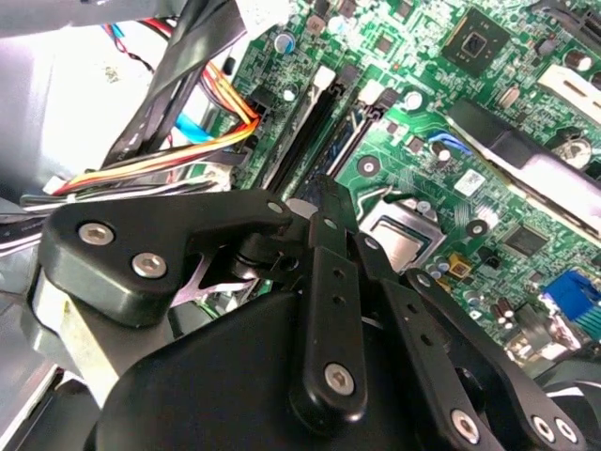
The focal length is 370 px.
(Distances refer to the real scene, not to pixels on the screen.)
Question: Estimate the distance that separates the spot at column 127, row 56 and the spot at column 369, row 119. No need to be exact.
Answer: ~10 centimeters

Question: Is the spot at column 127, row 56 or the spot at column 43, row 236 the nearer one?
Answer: the spot at column 43, row 236

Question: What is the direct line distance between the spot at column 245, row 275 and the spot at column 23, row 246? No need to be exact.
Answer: ~11 centimeters

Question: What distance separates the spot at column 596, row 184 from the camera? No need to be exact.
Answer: ~12 centimeters

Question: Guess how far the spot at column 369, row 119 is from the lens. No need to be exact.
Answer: ~17 centimeters

